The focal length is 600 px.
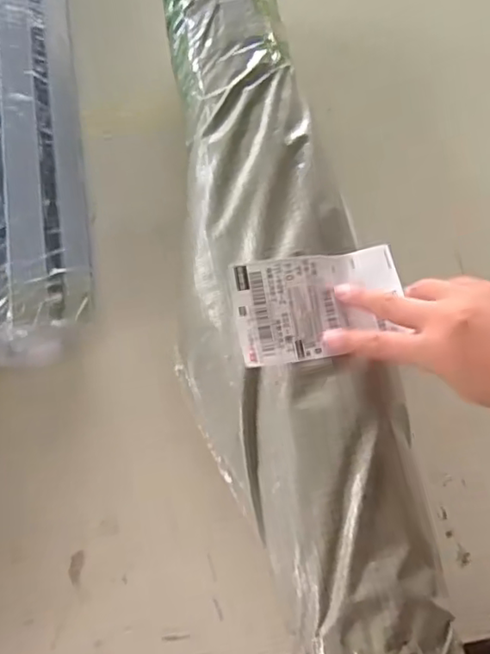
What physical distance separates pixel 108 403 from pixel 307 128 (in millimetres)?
280

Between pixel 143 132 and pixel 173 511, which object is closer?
pixel 173 511

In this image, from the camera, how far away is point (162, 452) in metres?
0.500

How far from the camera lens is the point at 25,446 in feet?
1.617

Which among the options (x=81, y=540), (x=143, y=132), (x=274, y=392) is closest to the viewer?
(x=274, y=392)

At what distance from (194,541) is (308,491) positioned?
12.2cm

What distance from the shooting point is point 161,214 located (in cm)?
56.9

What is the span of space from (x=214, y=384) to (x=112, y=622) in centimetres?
19.1

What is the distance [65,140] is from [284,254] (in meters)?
0.216

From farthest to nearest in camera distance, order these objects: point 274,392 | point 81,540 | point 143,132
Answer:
point 143,132
point 81,540
point 274,392

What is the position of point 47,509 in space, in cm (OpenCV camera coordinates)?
(-15.3, 14.0, 48.9)

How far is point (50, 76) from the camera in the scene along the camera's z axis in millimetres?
508

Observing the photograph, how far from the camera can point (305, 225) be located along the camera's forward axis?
1.488 ft

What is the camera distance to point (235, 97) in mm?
481

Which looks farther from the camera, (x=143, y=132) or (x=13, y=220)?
(x=143, y=132)

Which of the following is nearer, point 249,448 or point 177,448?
point 249,448

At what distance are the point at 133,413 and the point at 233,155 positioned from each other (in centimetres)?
22.4

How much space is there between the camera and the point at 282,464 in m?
0.423

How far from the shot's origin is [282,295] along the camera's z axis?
0.434 meters

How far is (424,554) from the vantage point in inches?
16.12

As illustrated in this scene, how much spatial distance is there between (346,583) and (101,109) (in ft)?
1.548

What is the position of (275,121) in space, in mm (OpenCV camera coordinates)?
(24, -167, 477)

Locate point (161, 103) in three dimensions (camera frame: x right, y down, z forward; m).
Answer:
(-0.087, -0.231, 0.608)
